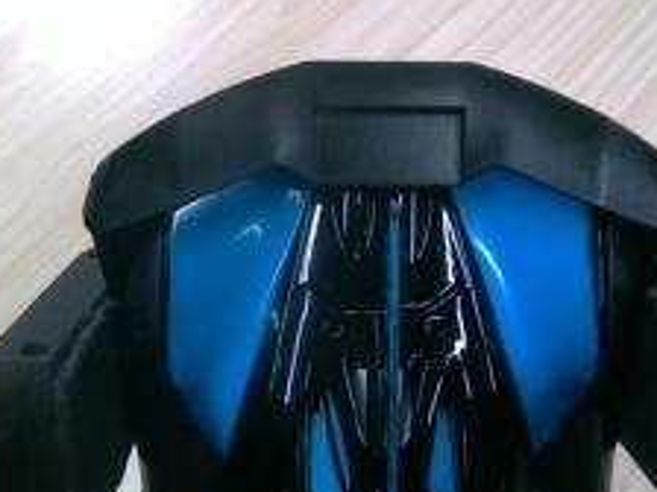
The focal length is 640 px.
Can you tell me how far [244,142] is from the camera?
0.232ft

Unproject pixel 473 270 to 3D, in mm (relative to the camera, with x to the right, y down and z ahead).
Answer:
(16, 3, 72)

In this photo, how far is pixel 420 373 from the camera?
73 millimetres

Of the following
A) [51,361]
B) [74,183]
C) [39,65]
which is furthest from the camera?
[39,65]

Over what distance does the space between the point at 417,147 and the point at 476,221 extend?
0.01 m

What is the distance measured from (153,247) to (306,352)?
2.1cm

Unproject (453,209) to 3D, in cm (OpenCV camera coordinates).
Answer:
(1.4, -0.4, 7.1)

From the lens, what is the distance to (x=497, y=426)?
0.07m

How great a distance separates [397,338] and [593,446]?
0.03 m

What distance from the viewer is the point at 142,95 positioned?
0.24 m

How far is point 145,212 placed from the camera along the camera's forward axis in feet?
0.24

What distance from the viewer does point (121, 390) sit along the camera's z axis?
0.08 metres

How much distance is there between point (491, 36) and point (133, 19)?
0.479 feet

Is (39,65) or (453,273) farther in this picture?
(39,65)

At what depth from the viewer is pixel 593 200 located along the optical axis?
0.07 meters

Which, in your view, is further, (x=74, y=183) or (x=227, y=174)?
(x=74, y=183)

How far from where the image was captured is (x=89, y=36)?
0.26 m
